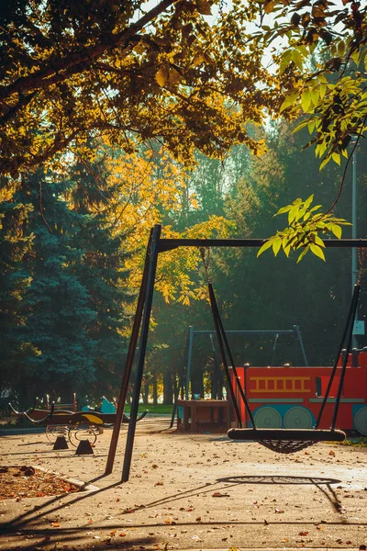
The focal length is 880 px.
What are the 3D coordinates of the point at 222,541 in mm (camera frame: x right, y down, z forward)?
(312, 2125, 7078)

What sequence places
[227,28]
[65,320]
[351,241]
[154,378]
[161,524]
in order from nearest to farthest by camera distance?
[161,524]
[351,241]
[227,28]
[65,320]
[154,378]

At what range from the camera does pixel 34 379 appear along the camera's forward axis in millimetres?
33250

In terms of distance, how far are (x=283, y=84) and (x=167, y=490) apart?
6982 millimetres

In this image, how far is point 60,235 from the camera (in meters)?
35.0

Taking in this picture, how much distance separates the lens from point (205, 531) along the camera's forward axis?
7.59 meters

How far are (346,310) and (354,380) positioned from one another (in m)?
19.0

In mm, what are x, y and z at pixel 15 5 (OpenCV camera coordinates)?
(-1985, -3174, 10430)

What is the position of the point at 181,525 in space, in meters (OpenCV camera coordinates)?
(-0.02, 2.25, 7.96)

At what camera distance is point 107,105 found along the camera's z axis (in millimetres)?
14859

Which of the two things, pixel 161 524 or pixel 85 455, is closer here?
pixel 161 524

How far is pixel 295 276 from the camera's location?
4122 centimetres

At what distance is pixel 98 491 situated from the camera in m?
10.4

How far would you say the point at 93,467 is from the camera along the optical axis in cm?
1369

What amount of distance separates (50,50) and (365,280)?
89.3ft

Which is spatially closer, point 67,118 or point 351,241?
point 351,241

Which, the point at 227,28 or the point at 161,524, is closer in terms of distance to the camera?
the point at 161,524

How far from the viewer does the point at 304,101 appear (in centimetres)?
600

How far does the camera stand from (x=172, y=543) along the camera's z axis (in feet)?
23.1

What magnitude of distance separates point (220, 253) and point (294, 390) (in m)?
22.3

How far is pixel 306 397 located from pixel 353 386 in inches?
46.7

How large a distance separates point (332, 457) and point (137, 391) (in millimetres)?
5509

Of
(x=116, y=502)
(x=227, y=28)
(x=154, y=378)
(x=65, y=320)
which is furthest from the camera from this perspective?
(x=154, y=378)
